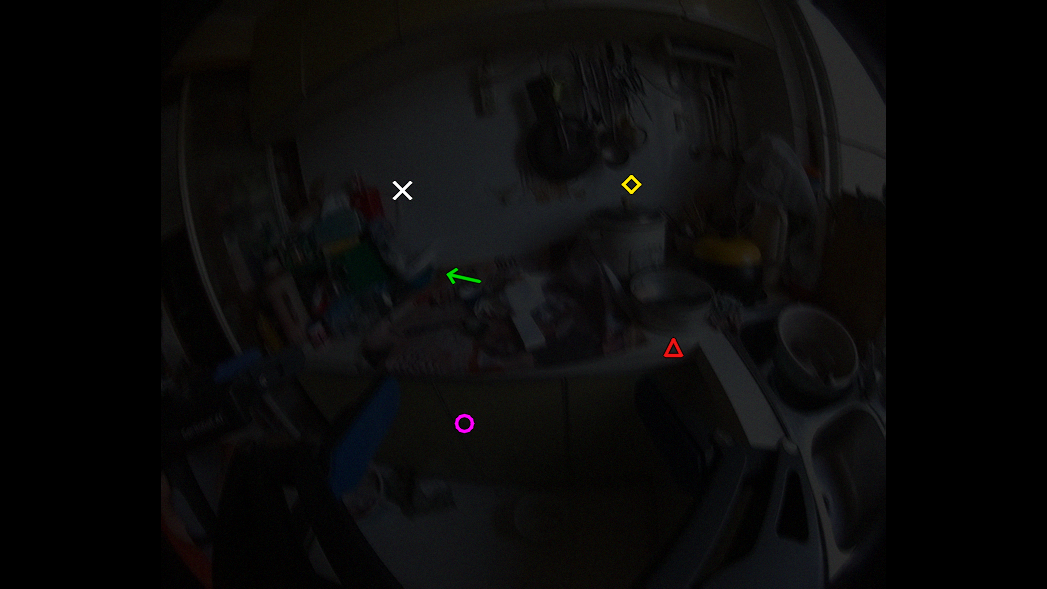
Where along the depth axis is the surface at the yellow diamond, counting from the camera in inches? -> 34.4 in
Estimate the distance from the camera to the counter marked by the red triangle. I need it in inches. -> 20.5 in
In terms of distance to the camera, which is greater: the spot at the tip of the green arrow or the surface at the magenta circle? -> the spot at the tip of the green arrow
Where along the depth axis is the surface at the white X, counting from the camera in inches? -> 38.2 in
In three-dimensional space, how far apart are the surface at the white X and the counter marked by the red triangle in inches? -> 41.0 in
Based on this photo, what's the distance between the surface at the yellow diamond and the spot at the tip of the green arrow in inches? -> 30.0 in
